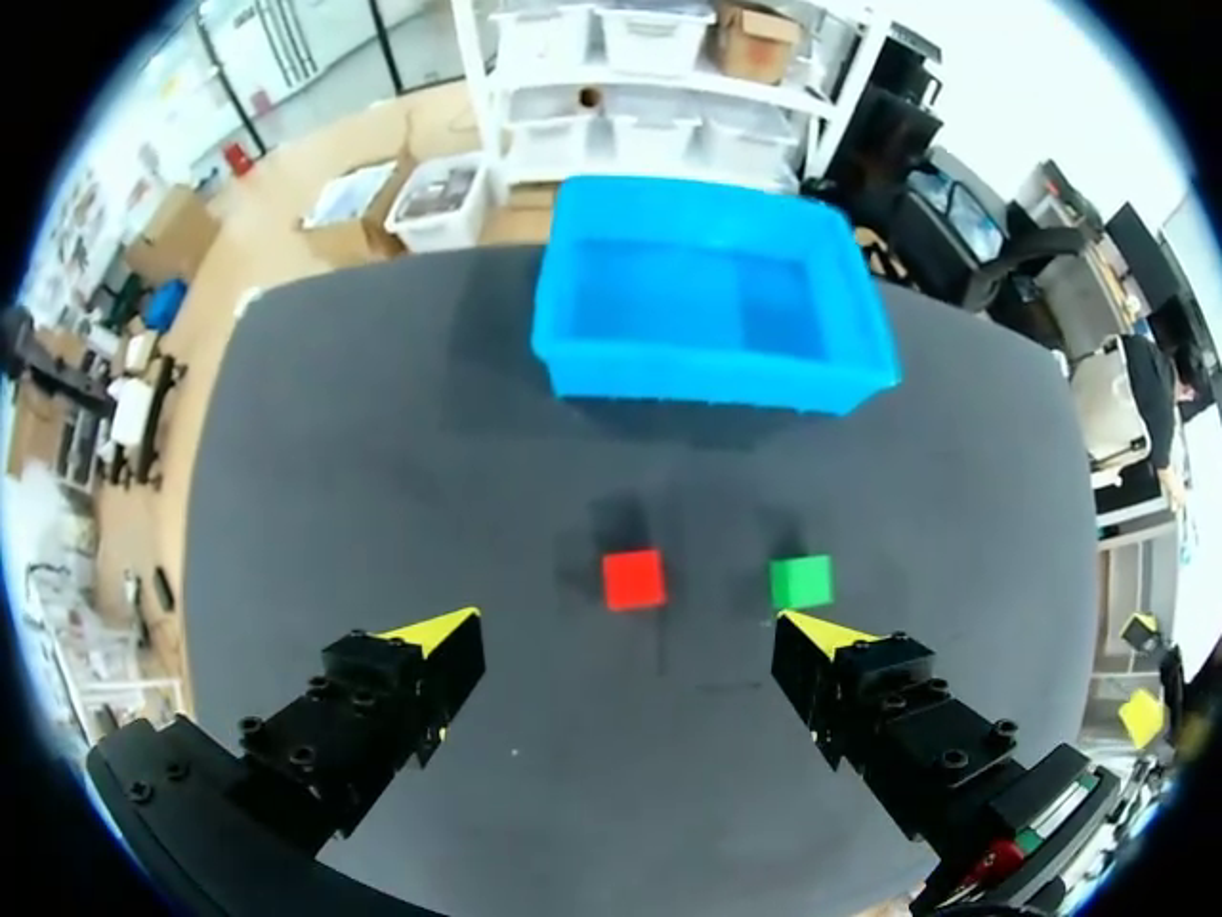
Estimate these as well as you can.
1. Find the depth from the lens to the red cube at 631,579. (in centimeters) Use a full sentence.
From where the picture was taken, the red cube at 631,579 is about 21.7 centimeters away.
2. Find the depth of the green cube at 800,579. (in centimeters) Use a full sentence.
From where the picture was taken, the green cube at 800,579 is about 22.2 centimeters away.
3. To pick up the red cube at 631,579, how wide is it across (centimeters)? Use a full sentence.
The real-world width of the red cube at 631,579 is close to 3.4 centimeters.
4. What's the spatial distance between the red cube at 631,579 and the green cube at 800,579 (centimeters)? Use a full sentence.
The segment joining the red cube at 631,579 and the green cube at 800,579 has a length of 10.3 centimeters.
